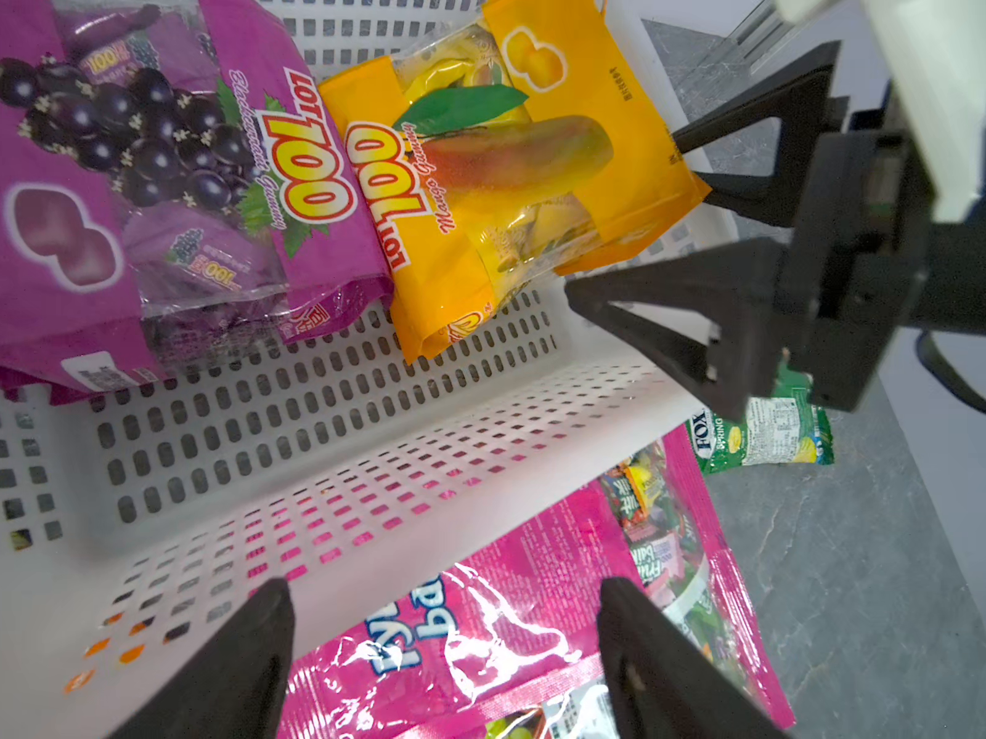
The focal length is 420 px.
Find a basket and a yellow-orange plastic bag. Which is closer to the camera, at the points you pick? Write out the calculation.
Basket: at (63, 540), depth ≈ 15.7 cm
Yellow-orange plastic bag: at (524, 173), depth ≈ 19.7 cm
Comparison: 15.7 < 19.7
Answer: basket
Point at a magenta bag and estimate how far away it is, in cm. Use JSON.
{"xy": [129, 217], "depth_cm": 15.0}
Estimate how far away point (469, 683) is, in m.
0.189
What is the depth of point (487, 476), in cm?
14.5
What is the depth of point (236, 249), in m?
0.163
